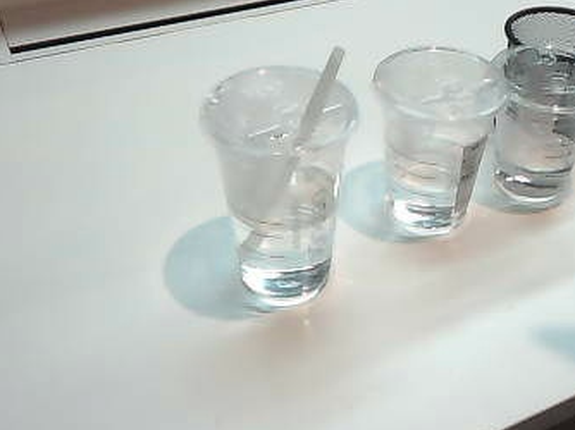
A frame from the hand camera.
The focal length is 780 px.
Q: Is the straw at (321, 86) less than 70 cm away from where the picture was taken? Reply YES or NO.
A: YES
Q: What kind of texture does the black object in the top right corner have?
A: It has a fine mesh texture with a solid dark rim.
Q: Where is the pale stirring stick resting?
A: in the nearest clear cup
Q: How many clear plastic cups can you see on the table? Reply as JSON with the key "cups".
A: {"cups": 3}
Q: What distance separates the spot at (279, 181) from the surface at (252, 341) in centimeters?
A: roughly 12.4 cm
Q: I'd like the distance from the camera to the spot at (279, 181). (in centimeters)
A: roughly 46.9 cm
